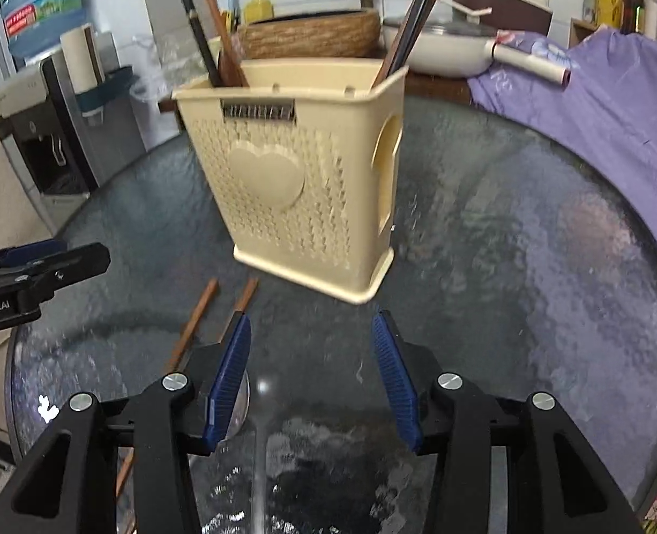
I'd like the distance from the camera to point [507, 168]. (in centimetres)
36.4 cm
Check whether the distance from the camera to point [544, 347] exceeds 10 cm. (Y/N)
Y
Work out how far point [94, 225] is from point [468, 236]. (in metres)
0.445 m
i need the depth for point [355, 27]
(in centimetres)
60.9 cm
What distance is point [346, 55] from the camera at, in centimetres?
66.4 cm
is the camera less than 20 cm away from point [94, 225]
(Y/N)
N
